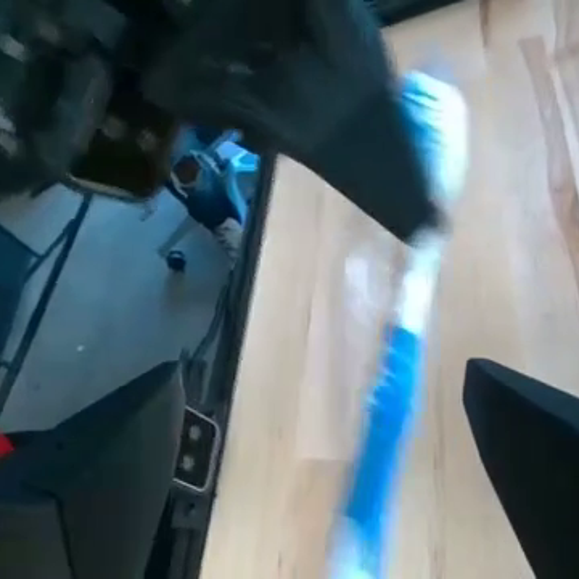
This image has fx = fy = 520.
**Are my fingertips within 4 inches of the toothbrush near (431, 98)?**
yes

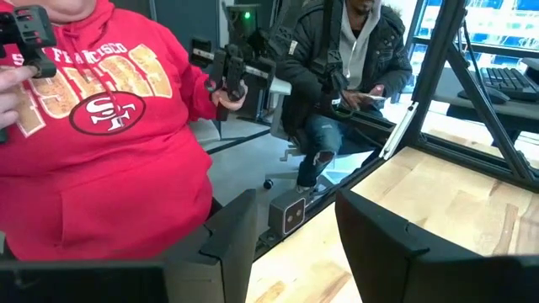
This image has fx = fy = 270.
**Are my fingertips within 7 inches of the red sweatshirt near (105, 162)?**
no

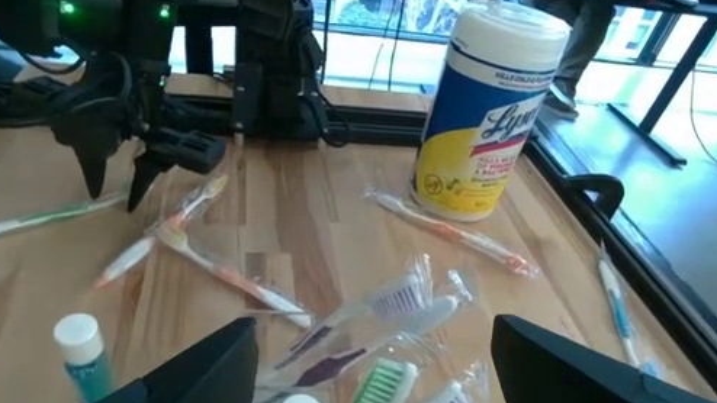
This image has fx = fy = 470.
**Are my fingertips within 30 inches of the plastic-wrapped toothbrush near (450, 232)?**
yes

